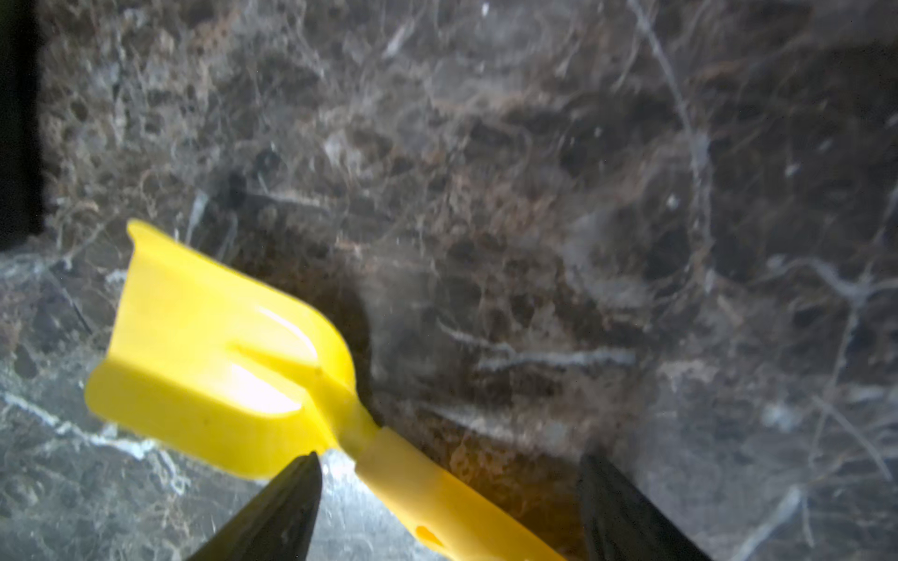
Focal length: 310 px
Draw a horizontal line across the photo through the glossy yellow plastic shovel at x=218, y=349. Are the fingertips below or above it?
Below
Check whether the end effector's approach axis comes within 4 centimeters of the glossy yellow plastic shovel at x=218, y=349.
No
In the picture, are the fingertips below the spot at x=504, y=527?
No
